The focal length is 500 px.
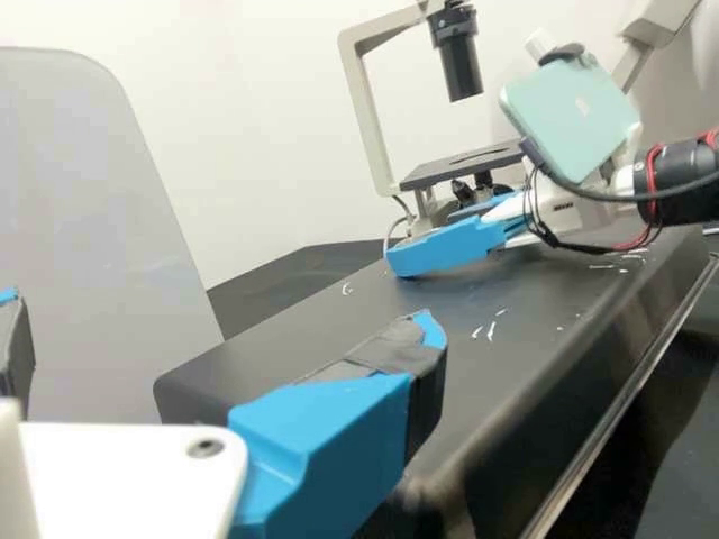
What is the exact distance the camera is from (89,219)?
1.201 feet

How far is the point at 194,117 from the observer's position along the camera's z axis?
3.929ft

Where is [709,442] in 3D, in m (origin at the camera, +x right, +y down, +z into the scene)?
(0.206, 0.101, 0.299)

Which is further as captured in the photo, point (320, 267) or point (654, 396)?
point (320, 267)

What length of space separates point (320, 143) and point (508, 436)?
107.7cm

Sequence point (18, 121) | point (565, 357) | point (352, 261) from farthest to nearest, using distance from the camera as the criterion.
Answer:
point (352, 261), point (18, 121), point (565, 357)

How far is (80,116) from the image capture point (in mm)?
371

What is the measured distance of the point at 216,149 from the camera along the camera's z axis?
123.2cm

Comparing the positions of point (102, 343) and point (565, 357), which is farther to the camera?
point (102, 343)

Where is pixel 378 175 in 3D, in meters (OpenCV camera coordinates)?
(0.029, -0.134, 0.703)

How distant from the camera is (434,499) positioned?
0.18 m

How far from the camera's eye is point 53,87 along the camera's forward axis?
358 mm

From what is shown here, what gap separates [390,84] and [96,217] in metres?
0.76

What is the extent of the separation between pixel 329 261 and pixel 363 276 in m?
0.65

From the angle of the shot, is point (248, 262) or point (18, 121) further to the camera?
point (248, 262)

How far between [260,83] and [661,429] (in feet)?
3.86

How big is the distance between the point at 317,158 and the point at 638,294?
1.00m

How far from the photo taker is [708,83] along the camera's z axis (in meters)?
0.66

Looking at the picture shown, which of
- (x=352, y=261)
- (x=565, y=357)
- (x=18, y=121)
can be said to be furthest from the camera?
(x=352, y=261)

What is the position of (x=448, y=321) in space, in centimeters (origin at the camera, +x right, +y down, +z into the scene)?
(5.9, 3.2, 32.1)

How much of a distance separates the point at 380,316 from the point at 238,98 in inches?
42.13

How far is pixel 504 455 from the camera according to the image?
204 millimetres

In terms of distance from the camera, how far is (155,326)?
0.40 m
